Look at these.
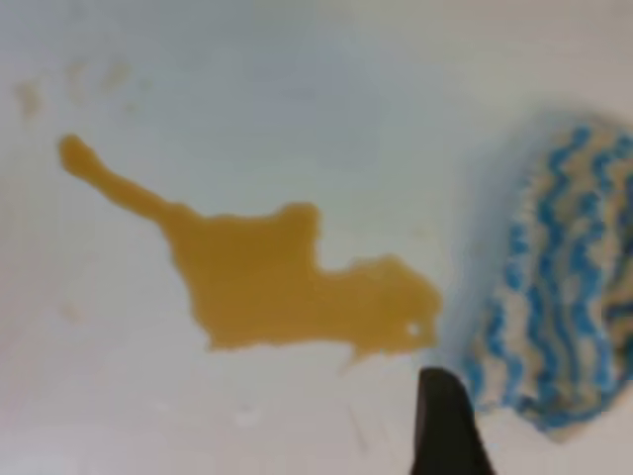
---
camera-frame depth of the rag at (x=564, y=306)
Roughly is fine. 22 centimeters.
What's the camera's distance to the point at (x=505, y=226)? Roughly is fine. 23 centimeters.
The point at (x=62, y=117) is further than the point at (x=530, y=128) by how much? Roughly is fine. 4 centimeters.
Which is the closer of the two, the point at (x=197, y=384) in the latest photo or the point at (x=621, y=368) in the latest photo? The point at (x=621, y=368) in the latest photo.
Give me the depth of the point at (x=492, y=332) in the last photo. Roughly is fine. 23 centimeters.
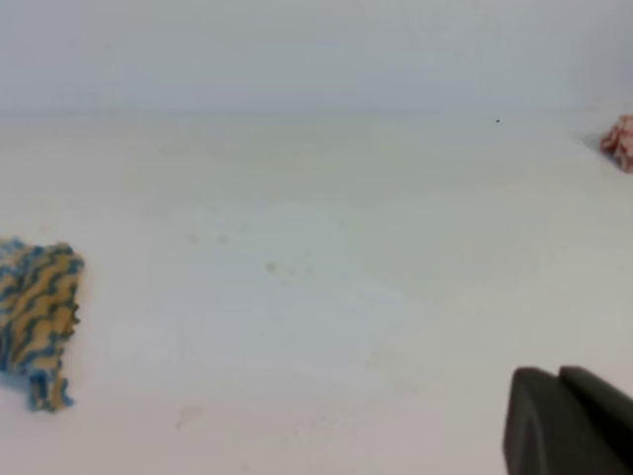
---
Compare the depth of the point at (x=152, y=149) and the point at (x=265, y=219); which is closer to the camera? The point at (x=265, y=219).
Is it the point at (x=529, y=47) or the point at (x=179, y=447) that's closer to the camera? The point at (x=179, y=447).
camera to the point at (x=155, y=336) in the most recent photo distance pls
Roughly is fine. 34 centimeters.
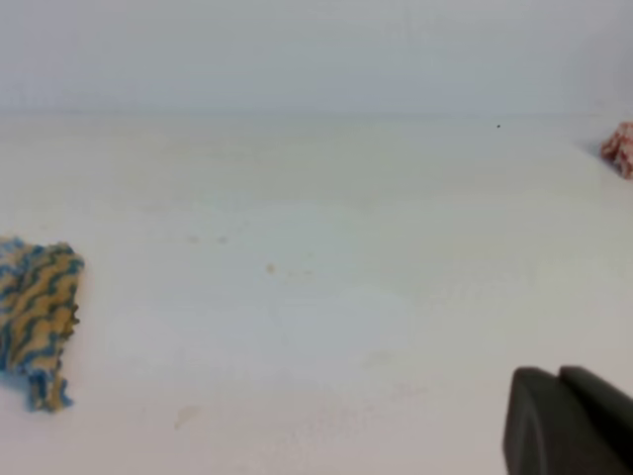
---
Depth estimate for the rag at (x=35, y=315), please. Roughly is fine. 33 centimeters.
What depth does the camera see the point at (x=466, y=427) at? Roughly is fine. 31 centimeters.
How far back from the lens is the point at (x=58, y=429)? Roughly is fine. 29 centimeters.
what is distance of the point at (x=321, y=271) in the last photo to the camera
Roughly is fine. 40 centimeters.
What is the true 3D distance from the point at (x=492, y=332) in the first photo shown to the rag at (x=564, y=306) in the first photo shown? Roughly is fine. 3 centimeters.
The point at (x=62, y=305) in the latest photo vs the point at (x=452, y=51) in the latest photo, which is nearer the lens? The point at (x=62, y=305) in the latest photo.
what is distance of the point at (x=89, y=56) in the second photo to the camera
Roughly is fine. 54 centimeters.
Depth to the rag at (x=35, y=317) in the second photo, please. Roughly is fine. 33 centimeters.
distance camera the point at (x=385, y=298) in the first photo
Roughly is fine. 24 centimeters.
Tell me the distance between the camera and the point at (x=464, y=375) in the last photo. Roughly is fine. 34 centimeters.
